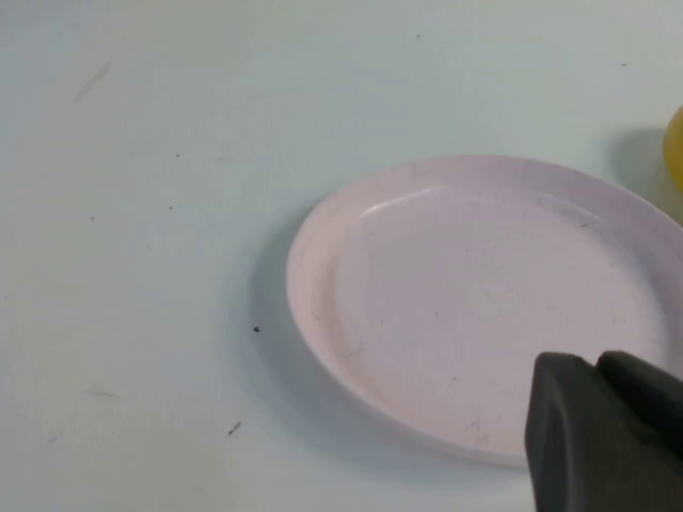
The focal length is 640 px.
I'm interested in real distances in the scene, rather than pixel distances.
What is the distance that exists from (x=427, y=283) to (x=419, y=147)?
0.122 m

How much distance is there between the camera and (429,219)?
0.333m

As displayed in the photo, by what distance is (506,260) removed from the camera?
1.017 ft

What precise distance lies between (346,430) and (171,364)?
0.081 m

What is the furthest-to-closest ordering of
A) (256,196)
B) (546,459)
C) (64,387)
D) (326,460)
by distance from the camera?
1. (256,196)
2. (64,387)
3. (326,460)
4. (546,459)

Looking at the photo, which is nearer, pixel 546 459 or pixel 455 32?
pixel 546 459

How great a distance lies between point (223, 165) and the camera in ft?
1.255

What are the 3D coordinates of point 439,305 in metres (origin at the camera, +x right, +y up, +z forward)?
(0.046, -0.018, 0.290)

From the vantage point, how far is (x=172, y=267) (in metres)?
0.318

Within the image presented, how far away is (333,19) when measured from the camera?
1.763 ft

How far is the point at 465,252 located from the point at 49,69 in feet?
1.148

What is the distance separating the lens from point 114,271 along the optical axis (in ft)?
1.040

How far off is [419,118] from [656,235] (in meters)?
0.170

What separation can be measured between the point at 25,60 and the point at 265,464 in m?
0.403

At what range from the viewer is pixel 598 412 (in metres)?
0.088

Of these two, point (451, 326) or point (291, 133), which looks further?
point (291, 133)

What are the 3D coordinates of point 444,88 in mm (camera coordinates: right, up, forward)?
(74, 122, 448)

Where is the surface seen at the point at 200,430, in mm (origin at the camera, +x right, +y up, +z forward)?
(-53, -64, 248)

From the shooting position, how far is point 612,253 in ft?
1.013

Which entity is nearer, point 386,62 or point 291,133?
point 291,133

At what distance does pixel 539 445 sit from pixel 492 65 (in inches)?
16.18

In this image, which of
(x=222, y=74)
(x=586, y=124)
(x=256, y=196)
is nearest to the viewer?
(x=256, y=196)

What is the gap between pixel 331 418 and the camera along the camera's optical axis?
0.250 m
